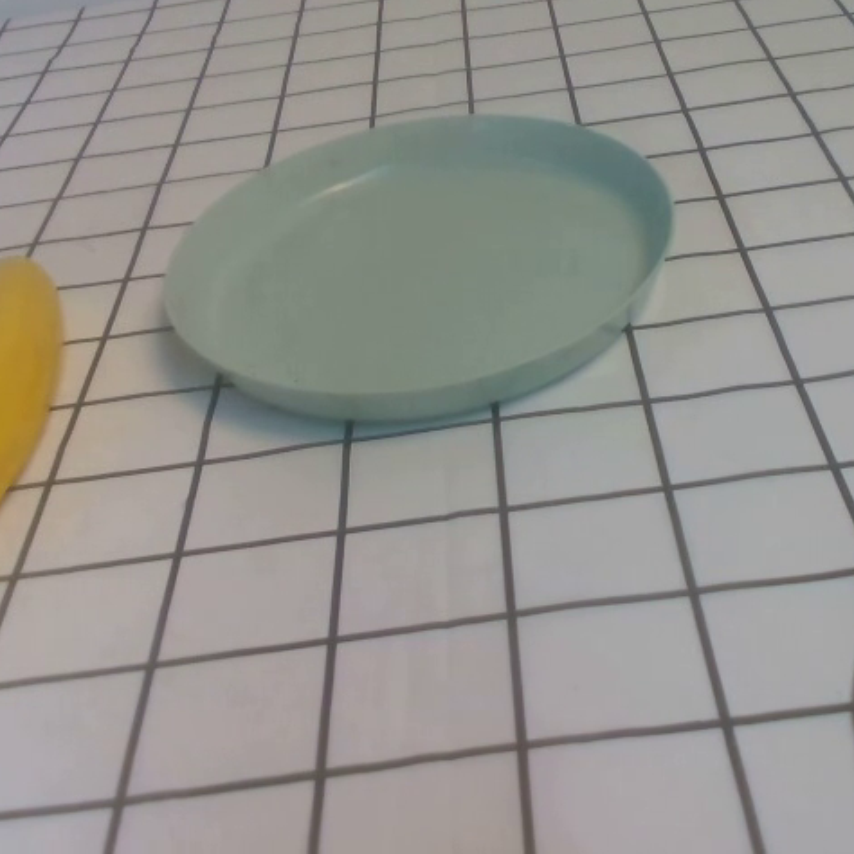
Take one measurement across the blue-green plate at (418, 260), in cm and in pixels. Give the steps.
Physical size ≈ 18.3 cm
Edge pixels: (175, 332), (672, 208)
Apparent size = √((672 − 175)² + (332 − 208)²) = 512 px
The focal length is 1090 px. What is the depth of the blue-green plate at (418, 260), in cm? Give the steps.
Distance from the camera = focal length × physical size / apparent size = 1090 × 18.3 / 512 = 39.0 cm
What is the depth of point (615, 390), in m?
0.359
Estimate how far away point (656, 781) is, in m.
0.253
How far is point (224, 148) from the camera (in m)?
0.528
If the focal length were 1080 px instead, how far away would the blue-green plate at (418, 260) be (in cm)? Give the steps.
Distance from the camera = focal length × physical size / apparent size = 1080 × 18.3 / 512 = 38.6 cm
